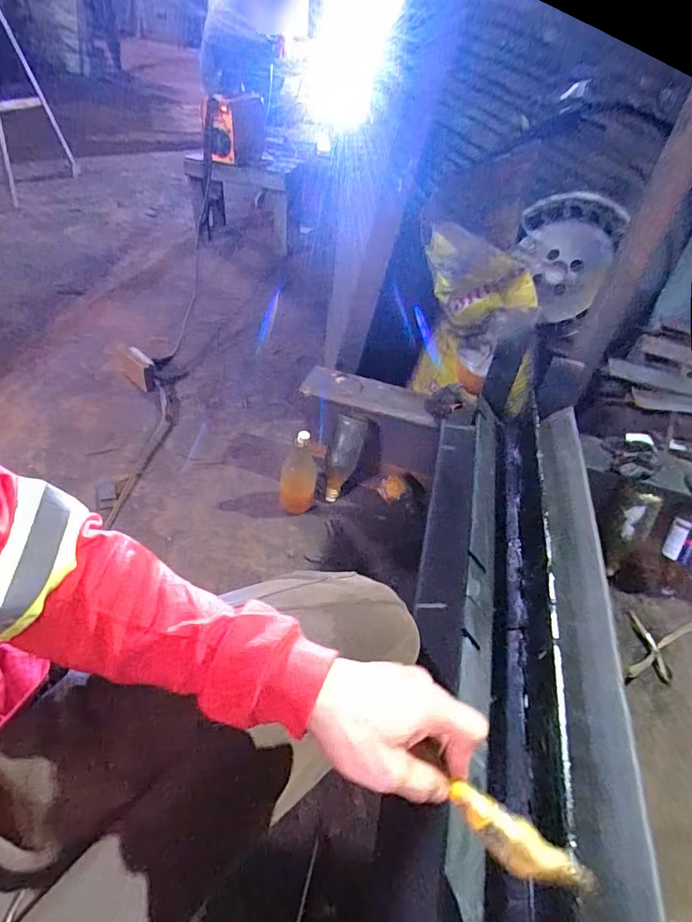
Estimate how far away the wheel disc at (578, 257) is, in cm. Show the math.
Endpoints: (599, 193), (542, 321)
True size ≈ 36.2 cm
Size in the image = √((599 − 542)² + (321 − 193)²) = 140 px
Focal length ≈ 470 px
Distance from the camera = focal length × true size ÷ size in the image = 470 × 36.2 ÷ 140 = 121.5 cm
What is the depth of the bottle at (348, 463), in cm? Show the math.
Endpoints: (355, 416), (328, 503)
True size ≈ 18.2 cm
Size in the image = √((355 − 328)² + (503 − 416)²) = 91 px
Distance from the camera = focal length × true size ÷ size in the image = 470 × 18.2 ÷ 91 = 94.0 cm
